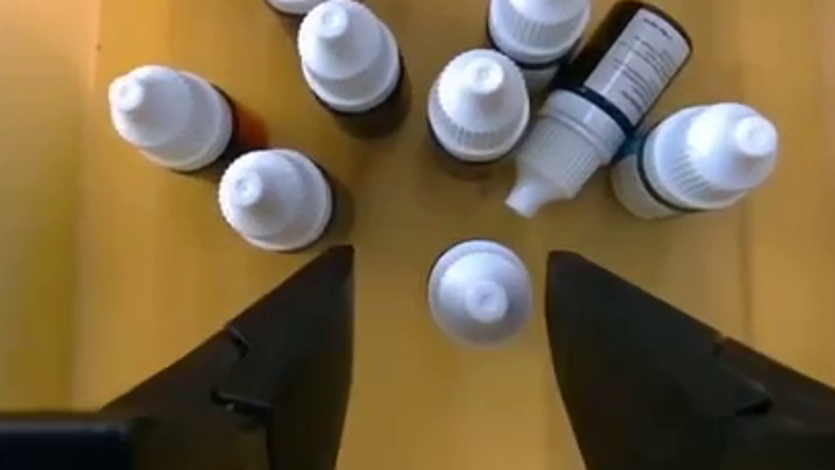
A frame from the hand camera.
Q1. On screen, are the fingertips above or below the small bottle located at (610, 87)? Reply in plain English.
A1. In the photo, the fingertips are below the small bottle located at (610, 87).

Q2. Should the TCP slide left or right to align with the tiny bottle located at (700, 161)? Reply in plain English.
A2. In the photo, the tiny bottle located at (700, 161) is found to the right of the gripper.

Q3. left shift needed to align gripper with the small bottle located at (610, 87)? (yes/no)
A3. no

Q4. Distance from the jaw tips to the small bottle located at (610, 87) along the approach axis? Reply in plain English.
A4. Along where the gripper points, the separation between its tips and the small bottle located at (610, 87) is 0.029 metres.

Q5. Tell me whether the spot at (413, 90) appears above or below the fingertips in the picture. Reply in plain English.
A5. In the picture, the spot at (413, 90) is above the fingertips.

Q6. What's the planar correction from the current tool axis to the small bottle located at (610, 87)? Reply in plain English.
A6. Aligning the claw with the small bottle located at (610, 87) in gripper coordinates takes 0.030 metres to the right and 0.026 metres up.

